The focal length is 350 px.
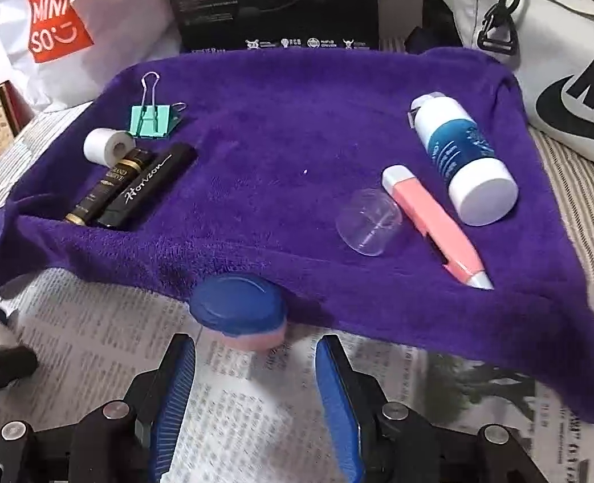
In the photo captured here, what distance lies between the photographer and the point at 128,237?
0.15 metres

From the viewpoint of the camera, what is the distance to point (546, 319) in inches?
4.11

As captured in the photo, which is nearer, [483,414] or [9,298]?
[483,414]

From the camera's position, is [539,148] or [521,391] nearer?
[521,391]

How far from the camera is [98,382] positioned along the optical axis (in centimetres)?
14.0

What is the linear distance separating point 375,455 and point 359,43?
13.28 inches

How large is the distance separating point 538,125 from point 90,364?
344 millimetres

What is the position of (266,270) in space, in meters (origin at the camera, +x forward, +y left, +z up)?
(0.129, 0.011, -0.011)

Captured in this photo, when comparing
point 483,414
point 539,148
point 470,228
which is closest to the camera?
point 483,414

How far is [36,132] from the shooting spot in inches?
12.69

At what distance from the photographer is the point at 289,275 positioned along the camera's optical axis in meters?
0.13

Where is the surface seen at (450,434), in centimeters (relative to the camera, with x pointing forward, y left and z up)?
(7.4, -4.0, -4.8)

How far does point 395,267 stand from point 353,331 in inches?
1.51

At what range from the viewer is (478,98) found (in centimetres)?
21.8

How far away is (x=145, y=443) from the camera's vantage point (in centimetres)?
6.4

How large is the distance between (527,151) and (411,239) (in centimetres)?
9.0

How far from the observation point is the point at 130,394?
7.9cm

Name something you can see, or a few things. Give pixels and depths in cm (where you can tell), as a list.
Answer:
- Nike bag (590, 38)
- pink pen (433, 218): 16.3 cm
- clear cap (369, 222)
- blue-lidded pink jar (239, 313): 12.3 cm
